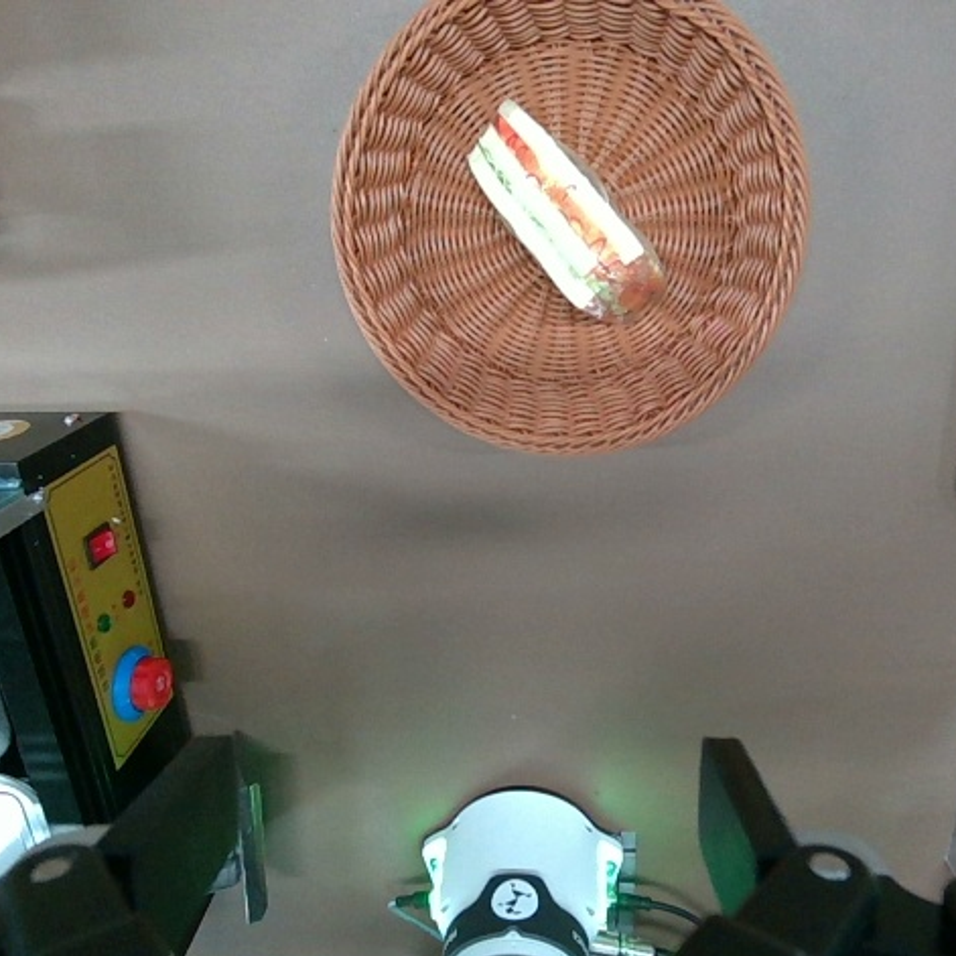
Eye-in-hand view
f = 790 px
the basket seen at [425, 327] left or right of hand = left
claw tip to the sandwich distance (centimeters) = 35
fingertips to the basket along approach axis (centimeters) = 40
